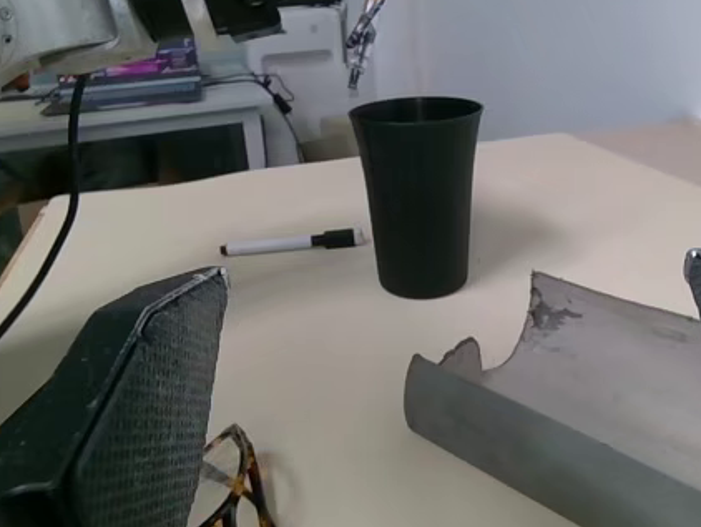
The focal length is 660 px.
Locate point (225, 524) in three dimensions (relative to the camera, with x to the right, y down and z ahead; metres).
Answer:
(-0.042, 0.089, 0.229)

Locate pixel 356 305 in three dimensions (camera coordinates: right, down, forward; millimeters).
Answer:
(5, 26, 422)

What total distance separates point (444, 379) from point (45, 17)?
25.7 centimetres

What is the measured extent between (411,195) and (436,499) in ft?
0.611

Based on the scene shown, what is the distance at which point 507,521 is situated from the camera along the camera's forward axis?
24.9 cm

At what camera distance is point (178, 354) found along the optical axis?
0.081 meters

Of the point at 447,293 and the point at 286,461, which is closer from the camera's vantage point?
the point at 286,461

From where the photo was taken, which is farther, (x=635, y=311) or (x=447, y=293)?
(x=447, y=293)

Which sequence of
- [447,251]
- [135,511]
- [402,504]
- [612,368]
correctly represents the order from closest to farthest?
[135,511], [402,504], [612,368], [447,251]

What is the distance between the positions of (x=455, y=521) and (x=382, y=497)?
0.103 feet

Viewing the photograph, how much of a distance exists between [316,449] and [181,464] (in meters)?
0.224

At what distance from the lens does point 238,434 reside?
279 millimetres

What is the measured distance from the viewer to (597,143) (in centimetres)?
74.6

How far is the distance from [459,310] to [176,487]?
1.105 ft

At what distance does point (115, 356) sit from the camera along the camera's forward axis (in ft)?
0.228

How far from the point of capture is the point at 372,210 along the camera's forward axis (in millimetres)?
416

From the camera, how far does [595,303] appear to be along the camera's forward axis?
32.6 cm

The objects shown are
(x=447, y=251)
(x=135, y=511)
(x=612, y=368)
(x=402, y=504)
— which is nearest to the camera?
(x=135, y=511)

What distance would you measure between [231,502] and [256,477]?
3.5 cm

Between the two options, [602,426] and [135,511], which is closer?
[135,511]

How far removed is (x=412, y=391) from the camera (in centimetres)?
29.2

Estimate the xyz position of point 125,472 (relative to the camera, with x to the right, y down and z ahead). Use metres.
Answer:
(-0.022, 0.021, 0.067)

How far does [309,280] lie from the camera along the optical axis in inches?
18.08
